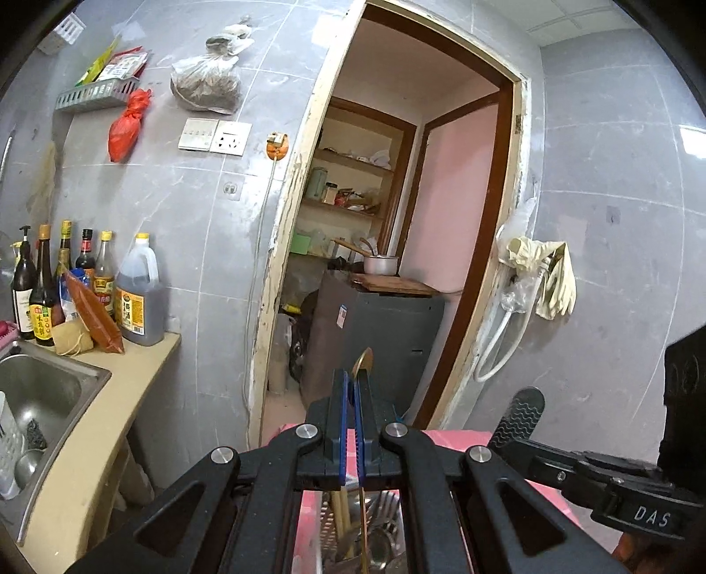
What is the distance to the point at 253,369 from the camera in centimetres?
71.1

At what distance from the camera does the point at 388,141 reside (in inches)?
74.01

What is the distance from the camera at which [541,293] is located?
70.0 centimetres

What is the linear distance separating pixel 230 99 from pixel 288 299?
5.154ft

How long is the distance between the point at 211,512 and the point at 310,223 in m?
2.01

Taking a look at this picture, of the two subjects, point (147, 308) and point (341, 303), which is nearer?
point (147, 308)

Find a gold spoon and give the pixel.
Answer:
(363, 360)

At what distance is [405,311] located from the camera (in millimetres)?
1226

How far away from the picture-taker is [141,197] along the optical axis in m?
0.48

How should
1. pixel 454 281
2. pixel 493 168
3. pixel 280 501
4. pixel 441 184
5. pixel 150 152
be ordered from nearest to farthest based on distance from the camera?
pixel 280 501 < pixel 150 152 < pixel 493 168 < pixel 454 281 < pixel 441 184

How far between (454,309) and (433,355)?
26.2cm

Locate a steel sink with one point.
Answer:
[40, 393]

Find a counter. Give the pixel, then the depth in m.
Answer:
(133, 375), 0.395 m

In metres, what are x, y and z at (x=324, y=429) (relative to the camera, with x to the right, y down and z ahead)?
(-0.008, 0.040, 0.084)

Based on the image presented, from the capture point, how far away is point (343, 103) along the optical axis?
5.165 feet

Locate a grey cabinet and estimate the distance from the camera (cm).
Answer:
[380,340], 122.1 cm

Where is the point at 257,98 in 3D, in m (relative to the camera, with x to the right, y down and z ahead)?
(-0.224, -0.507, 0.490)

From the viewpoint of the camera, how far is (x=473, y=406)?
0.99 metres

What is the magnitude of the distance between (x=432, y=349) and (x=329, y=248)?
1.02m

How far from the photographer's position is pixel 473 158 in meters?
1.20

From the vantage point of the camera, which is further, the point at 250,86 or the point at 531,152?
the point at 531,152
